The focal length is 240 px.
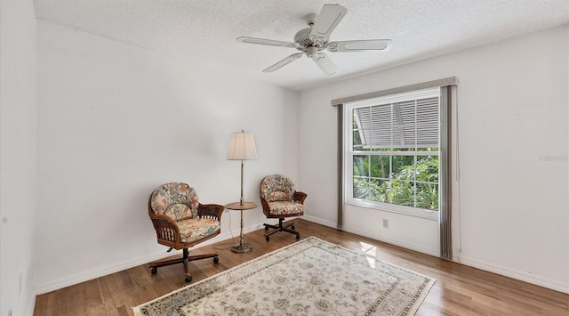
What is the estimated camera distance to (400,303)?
6.63 ft

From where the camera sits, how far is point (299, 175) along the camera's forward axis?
186 inches

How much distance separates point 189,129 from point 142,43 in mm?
1091

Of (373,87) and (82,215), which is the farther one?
(373,87)

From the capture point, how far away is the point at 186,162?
125 inches

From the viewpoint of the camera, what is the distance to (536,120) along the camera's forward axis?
2.38 metres

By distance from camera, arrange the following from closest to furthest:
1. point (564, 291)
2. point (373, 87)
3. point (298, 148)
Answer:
point (564, 291) < point (373, 87) < point (298, 148)

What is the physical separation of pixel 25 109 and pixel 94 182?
103cm

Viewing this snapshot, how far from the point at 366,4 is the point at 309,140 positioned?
2.71 metres

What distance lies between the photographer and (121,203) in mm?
2641

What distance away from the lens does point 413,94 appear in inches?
129

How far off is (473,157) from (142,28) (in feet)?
12.5

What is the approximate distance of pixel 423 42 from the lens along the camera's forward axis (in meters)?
2.63

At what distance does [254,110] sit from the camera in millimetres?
3967

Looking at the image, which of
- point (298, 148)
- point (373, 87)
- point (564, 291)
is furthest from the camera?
point (298, 148)

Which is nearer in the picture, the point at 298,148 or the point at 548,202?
the point at 548,202

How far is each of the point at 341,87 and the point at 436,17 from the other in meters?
1.92

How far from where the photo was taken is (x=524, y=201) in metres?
2.43

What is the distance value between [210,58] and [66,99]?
62.0 inches

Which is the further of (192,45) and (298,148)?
(298,148)

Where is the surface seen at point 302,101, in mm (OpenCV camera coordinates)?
(354, -1089, 4645)

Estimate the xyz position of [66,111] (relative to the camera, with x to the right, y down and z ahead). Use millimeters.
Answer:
(-2114, -448, 2314)

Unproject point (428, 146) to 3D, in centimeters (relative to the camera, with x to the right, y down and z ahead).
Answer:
(194, -15, 320)
